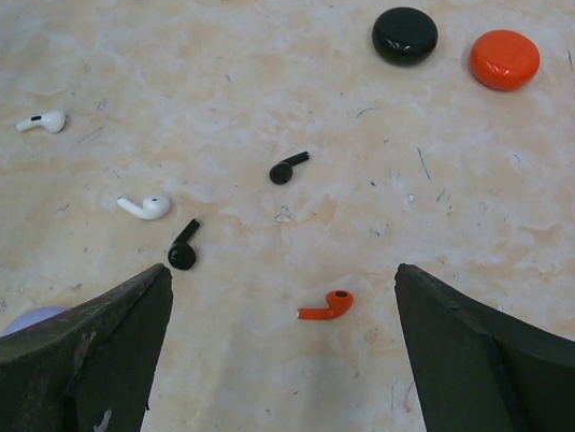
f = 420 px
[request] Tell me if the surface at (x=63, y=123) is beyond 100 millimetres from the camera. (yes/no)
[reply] Yes.
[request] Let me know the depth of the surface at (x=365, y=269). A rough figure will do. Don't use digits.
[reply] Two hundred fifty millimetres.
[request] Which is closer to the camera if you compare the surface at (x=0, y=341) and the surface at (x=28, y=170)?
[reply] The surface at (x=0, y=341).
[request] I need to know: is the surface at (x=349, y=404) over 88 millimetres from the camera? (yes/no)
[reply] Yes.
